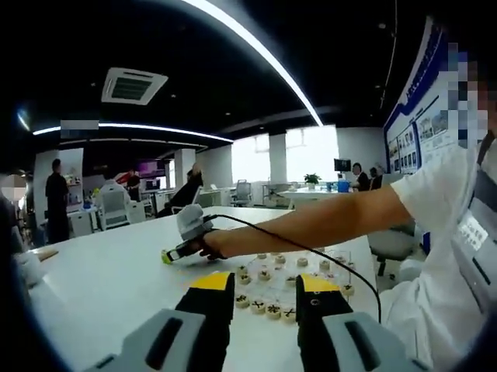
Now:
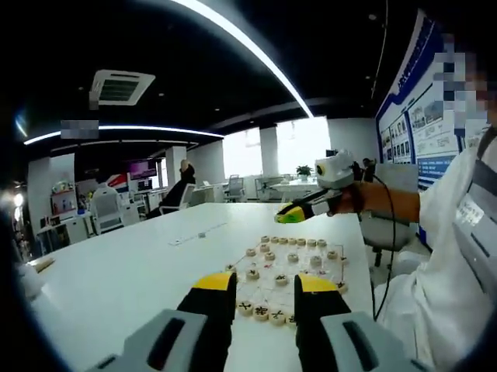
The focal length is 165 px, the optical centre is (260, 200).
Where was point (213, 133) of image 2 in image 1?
[223, 137]
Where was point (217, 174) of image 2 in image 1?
[224, 178]
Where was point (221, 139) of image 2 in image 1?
[231, 143]
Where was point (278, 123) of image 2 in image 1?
[287, 130]
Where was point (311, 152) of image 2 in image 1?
[319, 160]
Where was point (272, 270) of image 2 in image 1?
[282, 271]
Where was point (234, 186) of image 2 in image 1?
[242, 191]
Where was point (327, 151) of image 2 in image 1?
[335, 160]
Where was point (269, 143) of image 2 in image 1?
[277, 150]
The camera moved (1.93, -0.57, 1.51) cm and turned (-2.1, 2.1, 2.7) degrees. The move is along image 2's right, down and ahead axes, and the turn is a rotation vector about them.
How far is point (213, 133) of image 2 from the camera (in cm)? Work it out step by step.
In image 1: (223, 137)
Lens distortion: too large to triangulate
Depth ≈ 545.1 cm
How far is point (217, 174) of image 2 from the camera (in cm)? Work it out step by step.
In image 1: (224, 178)
Lens distortion: small
Without the rotation = (224, 178) rotated by (2.1, -2.1, -2.7) degrees = (216, 173)
Shift in x = 216 - 217 = -1 px, too small to triangulate
Depth ≈ 623.0 cm
